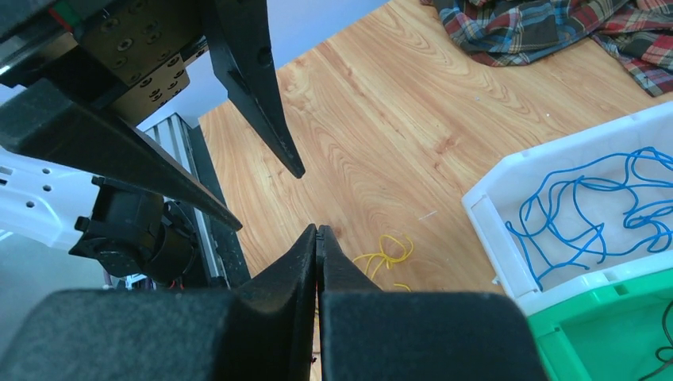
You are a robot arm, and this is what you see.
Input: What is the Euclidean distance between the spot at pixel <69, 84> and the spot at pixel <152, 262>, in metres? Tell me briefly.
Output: I'd say 0.295m.
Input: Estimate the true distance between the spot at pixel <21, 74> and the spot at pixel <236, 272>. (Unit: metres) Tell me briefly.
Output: Estimated: 0.366m.
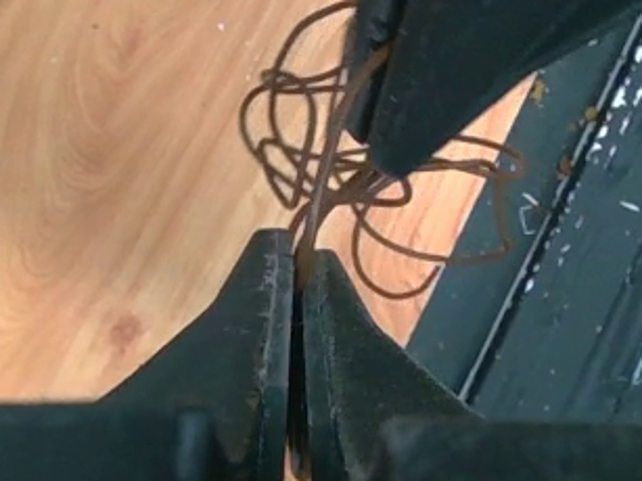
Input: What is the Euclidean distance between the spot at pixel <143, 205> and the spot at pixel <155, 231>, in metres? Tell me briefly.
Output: I'd say 0.013m.
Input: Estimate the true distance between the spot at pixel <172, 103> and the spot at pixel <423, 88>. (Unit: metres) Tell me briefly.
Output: Estimated: 0.285m.
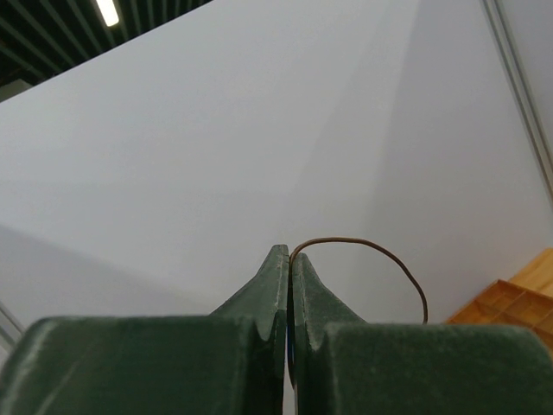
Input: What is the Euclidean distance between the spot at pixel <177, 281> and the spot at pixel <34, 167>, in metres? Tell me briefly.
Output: I'd say 0.315m.
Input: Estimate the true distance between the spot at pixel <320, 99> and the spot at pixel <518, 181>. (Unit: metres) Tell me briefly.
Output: Estimated: 0.598m.
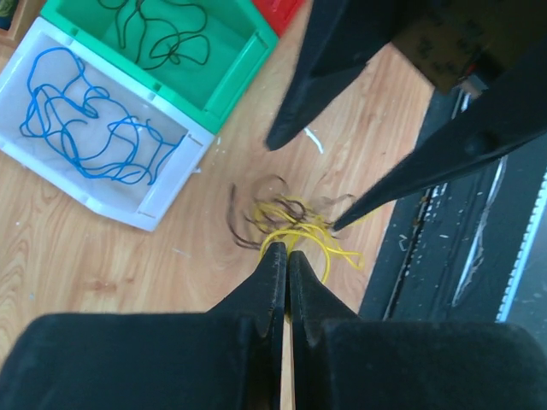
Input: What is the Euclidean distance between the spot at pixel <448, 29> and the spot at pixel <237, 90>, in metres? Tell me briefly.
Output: I'd say 0.276m.
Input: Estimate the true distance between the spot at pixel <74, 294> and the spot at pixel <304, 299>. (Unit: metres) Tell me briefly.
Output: Estimated: 0.410m.
